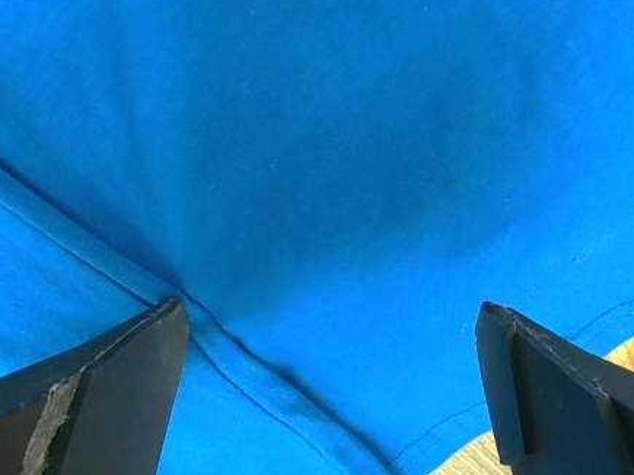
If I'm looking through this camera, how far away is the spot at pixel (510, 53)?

13.5 centimeters

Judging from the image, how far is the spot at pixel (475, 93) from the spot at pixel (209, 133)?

6.5 centimeters

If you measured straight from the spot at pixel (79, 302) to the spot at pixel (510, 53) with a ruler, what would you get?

12.1 centimeters

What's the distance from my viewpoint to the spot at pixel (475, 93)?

13.9 centimeters

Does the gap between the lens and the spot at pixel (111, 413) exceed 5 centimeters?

yep

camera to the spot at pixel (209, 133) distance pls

13.0 centimeters

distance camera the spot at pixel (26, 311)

14.1 centimeters

